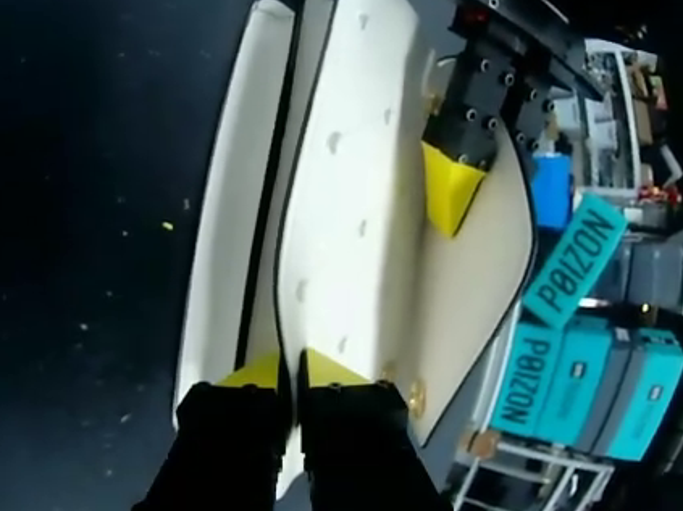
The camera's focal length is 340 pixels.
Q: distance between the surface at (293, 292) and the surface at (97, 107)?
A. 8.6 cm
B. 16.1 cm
A
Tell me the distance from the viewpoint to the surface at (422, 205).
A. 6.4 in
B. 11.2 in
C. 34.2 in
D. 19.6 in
A
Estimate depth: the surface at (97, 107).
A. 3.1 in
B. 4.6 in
A
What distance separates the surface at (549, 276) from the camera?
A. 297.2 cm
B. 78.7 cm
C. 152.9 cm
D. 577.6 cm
B
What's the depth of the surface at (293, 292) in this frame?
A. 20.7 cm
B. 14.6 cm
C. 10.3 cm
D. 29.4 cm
C
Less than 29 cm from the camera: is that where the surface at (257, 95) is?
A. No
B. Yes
B
